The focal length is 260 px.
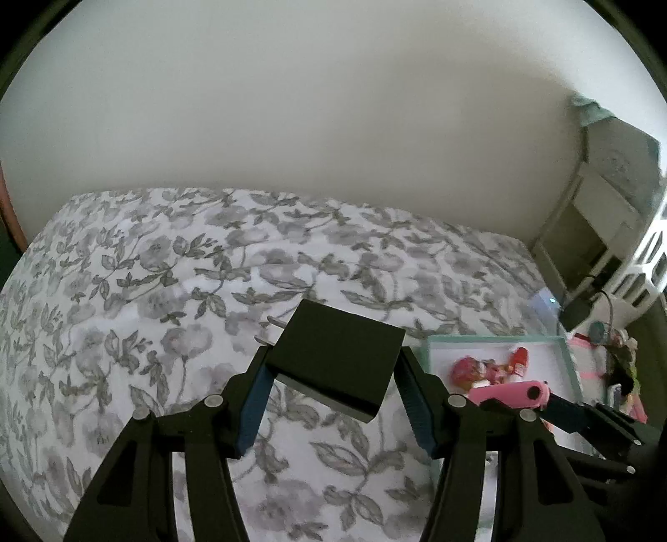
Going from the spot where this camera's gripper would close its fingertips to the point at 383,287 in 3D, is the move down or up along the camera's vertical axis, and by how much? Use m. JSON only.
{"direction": "up", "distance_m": 0.034}

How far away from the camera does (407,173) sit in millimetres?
468

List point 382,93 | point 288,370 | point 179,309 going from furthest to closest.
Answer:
point 382,93, point 179,309, point 288,370

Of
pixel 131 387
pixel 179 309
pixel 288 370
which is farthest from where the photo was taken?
pixel 179 309

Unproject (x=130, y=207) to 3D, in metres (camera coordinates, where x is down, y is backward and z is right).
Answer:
(-0.173, -0.410, -0.439)

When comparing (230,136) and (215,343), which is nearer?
(215,343)

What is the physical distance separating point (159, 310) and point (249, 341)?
0.134 meters

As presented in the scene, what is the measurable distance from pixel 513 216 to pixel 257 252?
595 millimetres

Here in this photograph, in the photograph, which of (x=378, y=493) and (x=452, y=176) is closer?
(x=378, y=493)

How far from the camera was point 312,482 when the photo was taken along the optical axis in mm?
189

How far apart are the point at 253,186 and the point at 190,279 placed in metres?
0.273

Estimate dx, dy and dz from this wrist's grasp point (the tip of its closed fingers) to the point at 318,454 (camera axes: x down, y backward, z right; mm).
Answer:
(128, -78, -13)

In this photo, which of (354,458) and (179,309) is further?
(179,309)

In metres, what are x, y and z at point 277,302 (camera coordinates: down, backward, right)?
(0.020, -0.312, -0.067)

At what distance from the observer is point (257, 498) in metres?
0.169

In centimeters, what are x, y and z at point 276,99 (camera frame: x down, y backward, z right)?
(-34.1, -36.9, -10.3)

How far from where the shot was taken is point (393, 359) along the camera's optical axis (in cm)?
10.5

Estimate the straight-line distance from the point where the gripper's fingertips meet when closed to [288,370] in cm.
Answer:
3.3

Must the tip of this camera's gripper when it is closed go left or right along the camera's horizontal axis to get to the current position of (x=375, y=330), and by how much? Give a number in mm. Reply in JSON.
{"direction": "right", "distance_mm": 20}

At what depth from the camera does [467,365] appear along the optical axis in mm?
247

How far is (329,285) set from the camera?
0.338 m

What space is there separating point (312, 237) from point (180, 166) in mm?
361

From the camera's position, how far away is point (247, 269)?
33.9cm

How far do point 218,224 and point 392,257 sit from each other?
0.968 ft

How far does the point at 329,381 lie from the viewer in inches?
3.96

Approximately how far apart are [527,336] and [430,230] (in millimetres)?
266

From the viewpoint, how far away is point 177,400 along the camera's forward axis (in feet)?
0.708
